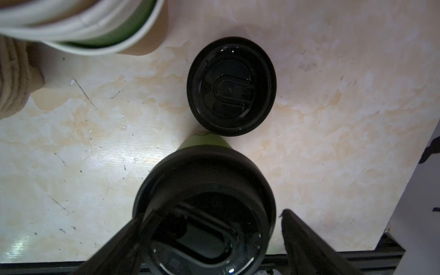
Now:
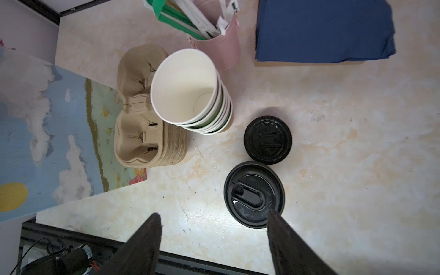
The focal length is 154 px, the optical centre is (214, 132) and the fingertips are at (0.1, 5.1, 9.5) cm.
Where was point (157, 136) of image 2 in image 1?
out of view
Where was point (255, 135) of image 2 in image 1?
[210, 76]
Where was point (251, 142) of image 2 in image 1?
[199, 88]
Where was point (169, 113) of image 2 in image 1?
out of view
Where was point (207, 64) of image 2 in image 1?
out of view
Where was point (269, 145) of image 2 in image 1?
[231, 100]
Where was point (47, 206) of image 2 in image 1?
out of view
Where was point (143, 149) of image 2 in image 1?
out of view
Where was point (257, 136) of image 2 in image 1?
[213, 79]
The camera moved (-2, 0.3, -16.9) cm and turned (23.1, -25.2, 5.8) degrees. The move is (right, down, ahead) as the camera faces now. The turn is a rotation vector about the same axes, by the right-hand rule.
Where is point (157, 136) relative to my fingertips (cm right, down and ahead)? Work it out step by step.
Same point in image 1: out of view, so can't triangulate
Depth ≈ 26.6 cm
Right of the camera = (x - centre x) · depth / focal length = (157 - 214) · 26.6 / 154 = -9.8 cm
Down from the camera = (y - centre y) · depth / focal length = (136 - 132) · 26.6 / 154 = 0.7 cm
From the fingertips = (right, down, depth) - fingertips = (-9.8, 0.7, 26.6) - (0.1, 5.1, 9.5) = (-9.9, -4.4, 17.1) cm
Between the fingers? no
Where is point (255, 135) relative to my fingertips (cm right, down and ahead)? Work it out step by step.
Same point in image 1: (210, 76)
Lens distortion: small
With the camera's turn undone = (210, 76) rotated by (-23.1, 25.2, -5.8) degrees = (278, 137)
Disparity in x = 278 - 255 = 23 px
Pixels from centre = 278 - 214 = 64 px
Depth = (focal length · move right - pixels from centre · move ahead) / disparity = (154 · (-2) - 64 · (-16.9)) / 23 = (-308 - (-1081.6)) / 23 = 773.6 / 23 = 33.6 cm
Right of the camera = (x - centre x) · depth / focal length = (255 - 214) · 33.6 / 154 = 8.9 cm
Down from the camera = (y - centre y) · depth / focal length = (135 - 132) · 33.6 / 154 = 0.7 cm
From the fingertips = (right, down, depth) - fingertips = (8.9, 0.7, 33.6) - (0.1, 5.1, 9.5) = (8.8, -4.4, 24.1) cm
Between the fingers? no
